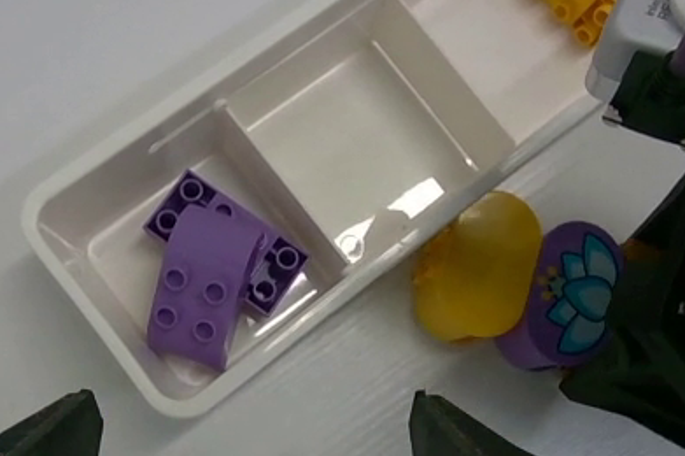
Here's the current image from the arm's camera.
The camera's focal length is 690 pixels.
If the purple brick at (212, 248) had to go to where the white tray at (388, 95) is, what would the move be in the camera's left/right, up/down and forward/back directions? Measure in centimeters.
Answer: right: 7.5 cm, up: 7.6 cm, forward: 5.7 cm
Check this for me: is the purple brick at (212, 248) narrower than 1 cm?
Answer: no
